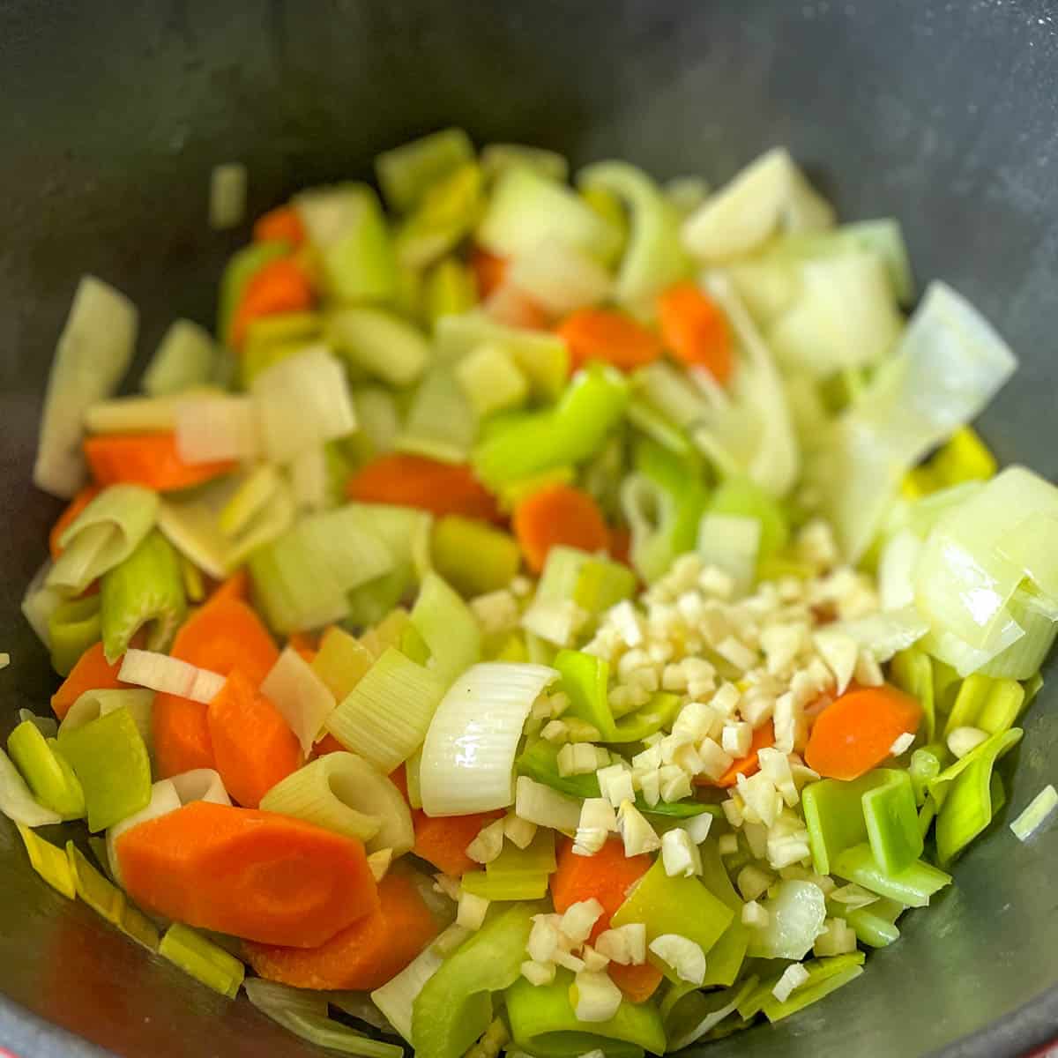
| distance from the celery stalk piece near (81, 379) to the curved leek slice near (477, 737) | 11.4 centimetres. |
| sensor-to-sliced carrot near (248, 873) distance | 28.1 centimetres. |
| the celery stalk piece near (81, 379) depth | 34.4 centimetres. |
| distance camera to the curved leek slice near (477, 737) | 29.0 centimetres. |
